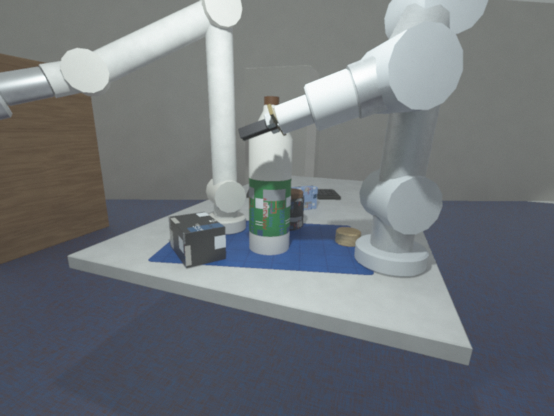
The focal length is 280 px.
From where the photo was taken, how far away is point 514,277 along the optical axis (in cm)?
193.8

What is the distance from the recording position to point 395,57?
13.85 inches

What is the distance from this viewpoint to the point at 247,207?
94.3 cm

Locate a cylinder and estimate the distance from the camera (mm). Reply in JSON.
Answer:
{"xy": [347, 236], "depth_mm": 635}

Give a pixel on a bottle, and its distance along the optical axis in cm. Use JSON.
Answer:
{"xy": [269, 189], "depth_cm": 55.3}

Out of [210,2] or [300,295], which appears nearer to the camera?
[300,295]

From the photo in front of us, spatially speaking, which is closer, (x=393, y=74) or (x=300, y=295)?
(x=393, y=74)

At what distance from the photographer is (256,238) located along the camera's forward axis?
1.932 ft

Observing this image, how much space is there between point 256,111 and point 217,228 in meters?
1.83

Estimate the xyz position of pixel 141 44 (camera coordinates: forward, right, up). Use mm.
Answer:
(559, -266, 321)

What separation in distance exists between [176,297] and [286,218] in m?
1.29

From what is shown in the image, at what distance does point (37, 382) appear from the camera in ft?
3.51

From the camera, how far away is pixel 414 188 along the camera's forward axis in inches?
18.84

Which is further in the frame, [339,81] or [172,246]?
[172,246]

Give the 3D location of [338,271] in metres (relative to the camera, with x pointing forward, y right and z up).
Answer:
(0.529, 0.115, -0.118)

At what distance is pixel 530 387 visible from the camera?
3.606 ft

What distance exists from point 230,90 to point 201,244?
347mm

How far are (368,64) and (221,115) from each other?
13.70 inches

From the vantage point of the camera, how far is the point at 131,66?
576 millimetres

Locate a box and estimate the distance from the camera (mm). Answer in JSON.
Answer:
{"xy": [197, 238], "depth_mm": 524}
